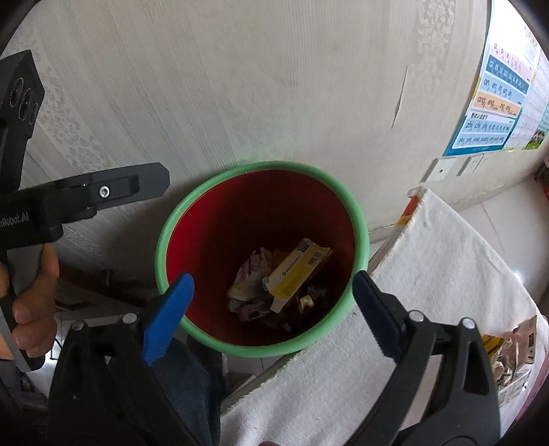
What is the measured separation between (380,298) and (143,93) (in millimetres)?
278

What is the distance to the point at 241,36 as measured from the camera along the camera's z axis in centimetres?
15.1

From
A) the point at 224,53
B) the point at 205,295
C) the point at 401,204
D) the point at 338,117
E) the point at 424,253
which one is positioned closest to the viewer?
the point at 224,53

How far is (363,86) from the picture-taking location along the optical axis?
218mm

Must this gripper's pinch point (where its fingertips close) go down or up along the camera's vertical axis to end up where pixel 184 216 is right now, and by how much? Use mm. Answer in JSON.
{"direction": "up", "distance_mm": 36}

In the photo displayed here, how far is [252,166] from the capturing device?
285 mm

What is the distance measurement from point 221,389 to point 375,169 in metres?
0.441

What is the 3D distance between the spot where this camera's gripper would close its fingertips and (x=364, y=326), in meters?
0.136

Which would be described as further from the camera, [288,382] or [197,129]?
[197,129]

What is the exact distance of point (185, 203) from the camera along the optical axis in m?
0.268

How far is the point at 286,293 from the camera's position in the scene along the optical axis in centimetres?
30.0

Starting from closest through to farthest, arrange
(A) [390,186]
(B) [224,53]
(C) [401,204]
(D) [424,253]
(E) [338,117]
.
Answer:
(B) [224,53]
(D) [424,253]
(E) [338,117]
(A) [390,186]
(C) [401,204]

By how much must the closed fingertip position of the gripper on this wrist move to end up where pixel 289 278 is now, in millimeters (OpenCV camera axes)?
(24, 61, 187)

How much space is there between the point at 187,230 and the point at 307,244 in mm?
190

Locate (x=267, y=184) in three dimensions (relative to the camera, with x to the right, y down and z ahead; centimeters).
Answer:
(-0.8, -4.5, 30.3)

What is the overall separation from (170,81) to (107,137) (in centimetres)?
11.9

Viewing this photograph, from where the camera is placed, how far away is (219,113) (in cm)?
22.6

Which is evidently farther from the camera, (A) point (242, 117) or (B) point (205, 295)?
(B) point (205, 295)

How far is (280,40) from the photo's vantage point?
161 mm

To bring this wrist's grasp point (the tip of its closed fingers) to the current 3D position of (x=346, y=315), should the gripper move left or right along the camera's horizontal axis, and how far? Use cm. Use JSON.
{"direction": "right", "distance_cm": 7.6}

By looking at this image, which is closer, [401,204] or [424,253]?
[424,253]

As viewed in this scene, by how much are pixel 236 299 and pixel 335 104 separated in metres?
0.343

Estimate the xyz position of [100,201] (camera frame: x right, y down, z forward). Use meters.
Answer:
(-0.078, -0.006, 0.071)

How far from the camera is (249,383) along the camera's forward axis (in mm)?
172

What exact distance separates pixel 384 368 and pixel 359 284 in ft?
0.509

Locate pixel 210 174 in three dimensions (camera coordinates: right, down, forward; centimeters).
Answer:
(-9.6, -6.3, 30.9)

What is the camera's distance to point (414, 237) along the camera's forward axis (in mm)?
225
